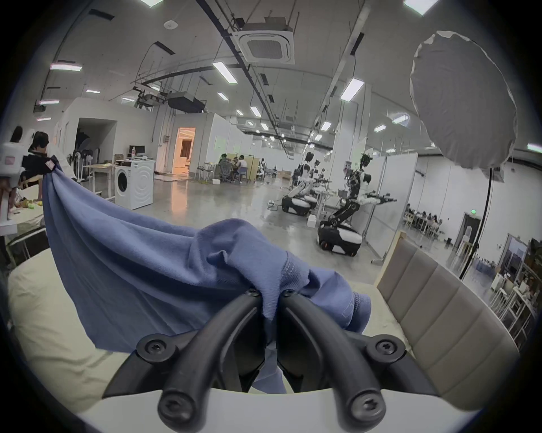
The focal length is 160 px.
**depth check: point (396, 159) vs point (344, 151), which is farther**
point (344, 151)

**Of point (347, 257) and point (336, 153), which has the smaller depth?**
point (347, 257)

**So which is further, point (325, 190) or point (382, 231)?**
point (325, 190)

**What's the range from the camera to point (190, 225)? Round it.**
220 centimetres

